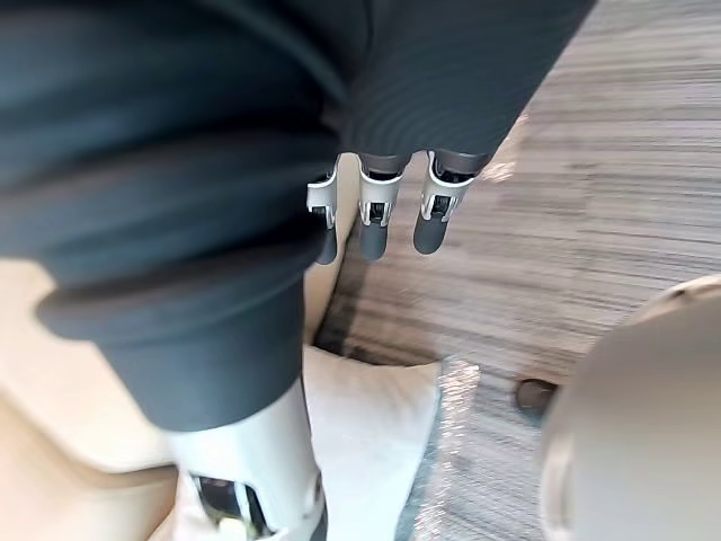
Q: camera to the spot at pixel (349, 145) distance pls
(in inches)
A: 3.2 inches, roughly.
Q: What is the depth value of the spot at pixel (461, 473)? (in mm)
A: It's about 562 millimeters away.
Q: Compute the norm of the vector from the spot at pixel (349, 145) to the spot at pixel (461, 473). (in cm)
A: About 61.8 centimeters, straight-line.
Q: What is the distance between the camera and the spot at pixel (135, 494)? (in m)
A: It's 0.398 meters away.
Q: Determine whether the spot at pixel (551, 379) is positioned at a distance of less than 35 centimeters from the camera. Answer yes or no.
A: no
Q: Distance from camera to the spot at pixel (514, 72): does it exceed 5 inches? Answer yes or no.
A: no
